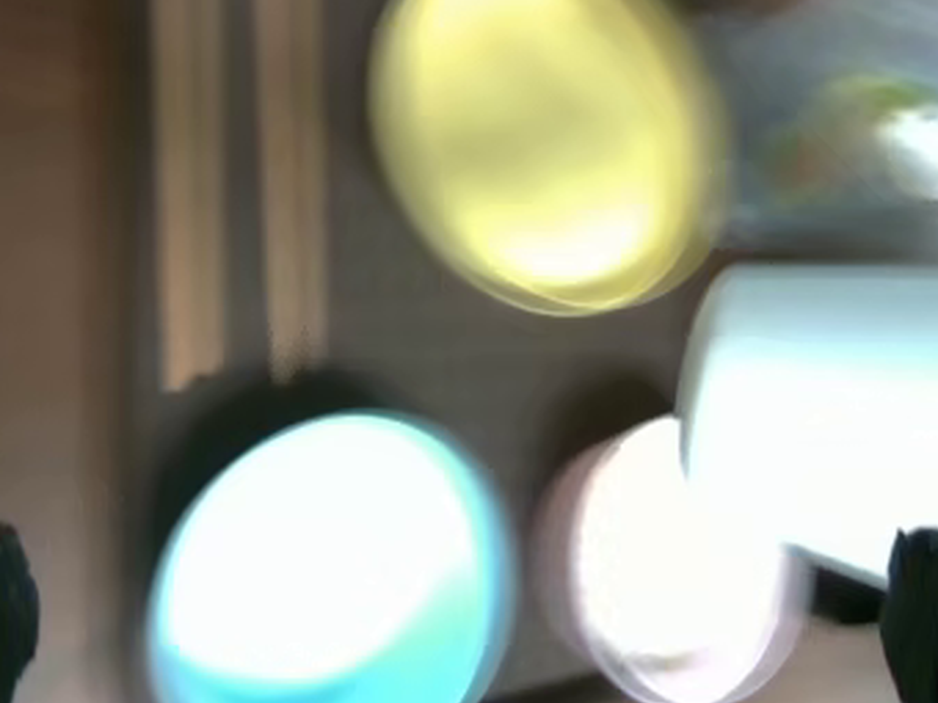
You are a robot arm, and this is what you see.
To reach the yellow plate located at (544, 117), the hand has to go right.
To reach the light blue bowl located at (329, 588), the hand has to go left.
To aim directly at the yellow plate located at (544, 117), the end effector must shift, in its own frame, down.
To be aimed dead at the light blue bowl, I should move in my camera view down.
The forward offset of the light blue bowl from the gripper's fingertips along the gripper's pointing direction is 181mm.
